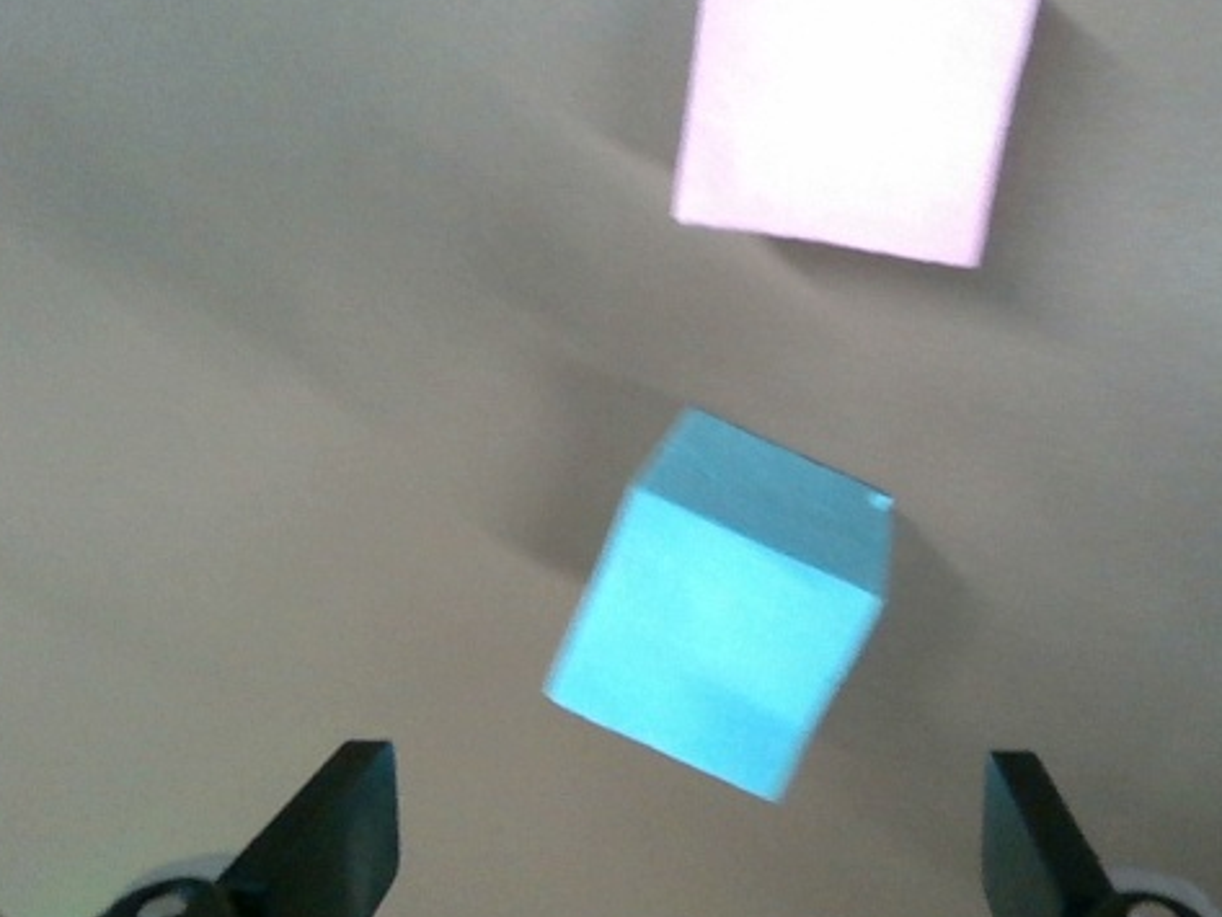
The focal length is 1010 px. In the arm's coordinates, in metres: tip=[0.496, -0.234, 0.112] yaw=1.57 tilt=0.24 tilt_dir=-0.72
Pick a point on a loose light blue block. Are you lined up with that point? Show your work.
Loose light blue block: at (724, 634)
Going straight down, the gripper lands at: (750, 635)
Gap right in the image ≈ -0.005 m
Gap up in the image ≈ 0.000 m
Image right, in the arm's axes = (cos(yaw), sin(yaw)) = (cos(1.57), sin(1.57)) = (0.001, 1.000)
Image up, in the arm's axes = (-sin(yaw), cos(yaw)) = (-1.000, 0.001)
Move = gap right * image right + gap up * image up = -0.005 * (0.001, 1.000) + 0.000 * (-1.000, 0.001) = (0.000, -0.005) m
Goal = tip + move = (0.496, -0.234) + (0.000, -0.005) = (0.496, -0.239) m
Distance to move = sqrt(0.000^2 + (-0.005)^2) = 0.005 m
Lined up (within 0.02 m)? 0.005 < 0.02, so yes
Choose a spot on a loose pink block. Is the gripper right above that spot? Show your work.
Loose pink block: at (866, 63)
Going straight down, the gripper lands at: (750, 635)
Gap right in the image ≈ 0.025 m
Gap up in the image ≈ 0.118 m
Image right, in the arm's axes = (cos(yaw), sin(yaw)) = (cos(1.57), sin(1.57)) = (0.001, 1.000)
Image up, in the arm's axes = (-sin(yaw), cos(yaw)) = (-1.000, 0.001)
Move = gap right * image right + gap up * image up = 0.025 * (0.001, 1.000) + 0.118 * (-1.000, 0.001) = (-0.118, 0.025) m
Goal = tip + move = (0.496, -0.234) + (-0.118, 0.025) = (0.378, -0.209) m
Distance to move = sqrt((-0.118)^2 + 0.025^2) = 0.121 m
Lined up (within 0.02 m)? 0.121 >= 0.02, so no
